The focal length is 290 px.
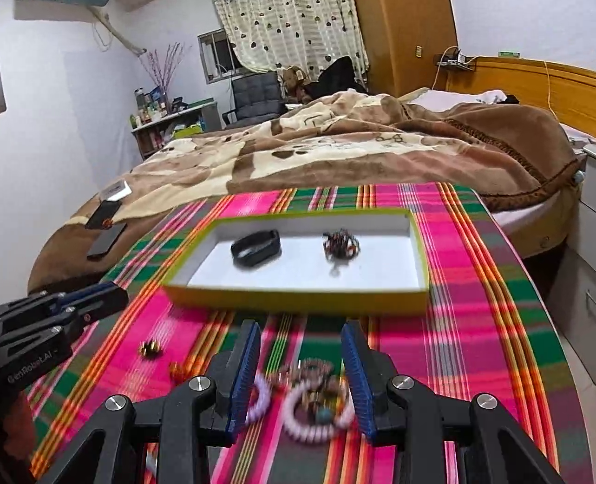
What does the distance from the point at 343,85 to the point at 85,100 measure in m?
2.192

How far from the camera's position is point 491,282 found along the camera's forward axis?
25.2 centimetres

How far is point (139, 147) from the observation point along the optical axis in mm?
2296

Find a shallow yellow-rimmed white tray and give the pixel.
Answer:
[422, 252]

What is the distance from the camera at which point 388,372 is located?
83 millimetres

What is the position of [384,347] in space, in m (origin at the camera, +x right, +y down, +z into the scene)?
(0.073, 0.088, 0.221)

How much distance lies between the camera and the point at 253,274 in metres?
0.335

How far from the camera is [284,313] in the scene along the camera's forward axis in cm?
27.6

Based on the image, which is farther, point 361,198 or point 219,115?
point 219,115

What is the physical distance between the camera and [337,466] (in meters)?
0.144

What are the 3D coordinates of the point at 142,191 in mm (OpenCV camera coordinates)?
(-542, -183, 883)

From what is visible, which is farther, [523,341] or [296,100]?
[296,100]

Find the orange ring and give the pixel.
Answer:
(176, 369)

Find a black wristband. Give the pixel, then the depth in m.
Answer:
(255, 248), 0.371 m

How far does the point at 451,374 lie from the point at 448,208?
0.283 m

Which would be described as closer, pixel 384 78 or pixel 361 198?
pixel 361 198

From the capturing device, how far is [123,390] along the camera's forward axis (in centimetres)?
21.3

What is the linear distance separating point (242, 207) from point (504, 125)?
0.838 metres

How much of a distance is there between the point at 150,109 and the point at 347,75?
1882 millimetres

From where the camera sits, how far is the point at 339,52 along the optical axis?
226.5cm
